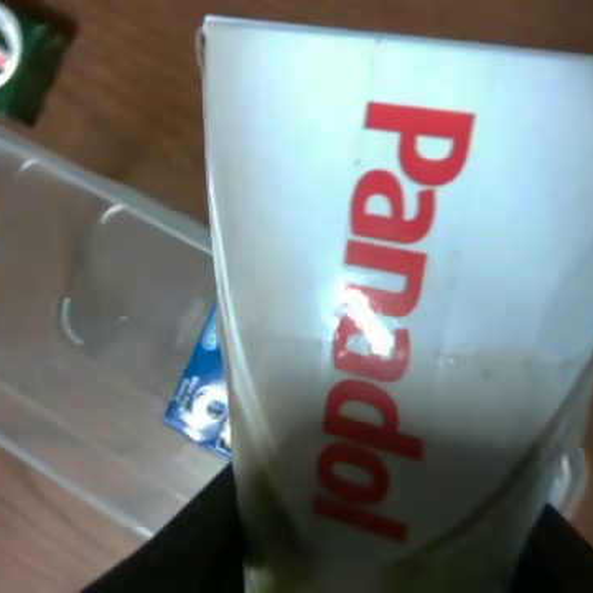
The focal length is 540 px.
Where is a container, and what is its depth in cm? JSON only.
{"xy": [50, 302], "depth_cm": 35.2}
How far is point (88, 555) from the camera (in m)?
0.355
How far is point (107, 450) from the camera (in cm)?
35.0
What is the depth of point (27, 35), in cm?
31.9
